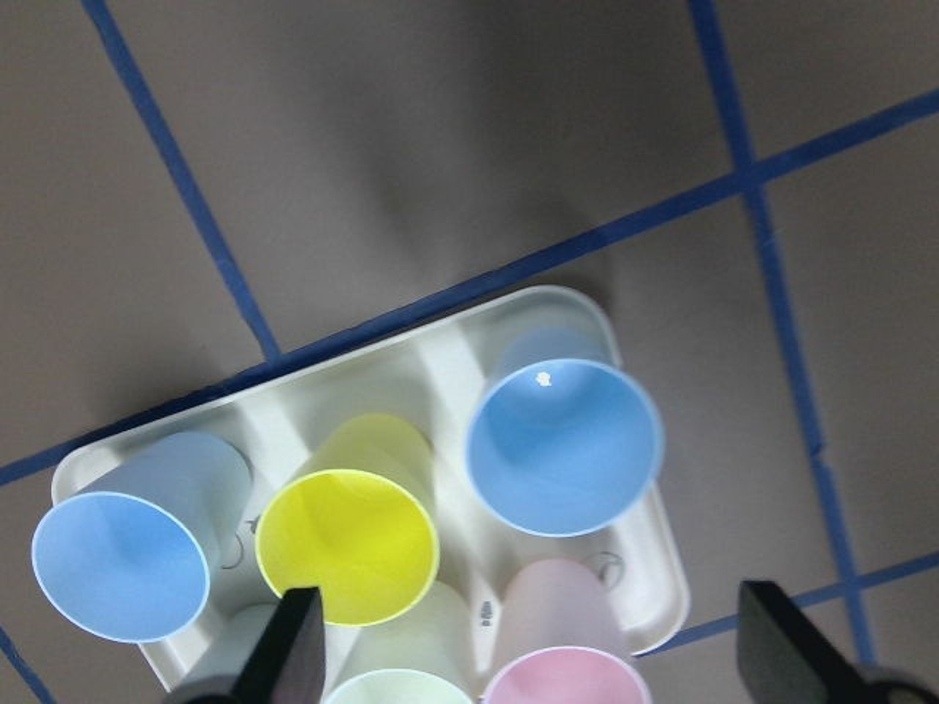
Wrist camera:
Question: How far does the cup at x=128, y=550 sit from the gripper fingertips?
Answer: about 21.4 centimeters

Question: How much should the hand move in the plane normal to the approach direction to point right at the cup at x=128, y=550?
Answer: 16.4 centimeters to the left, 4.3 centimeters down

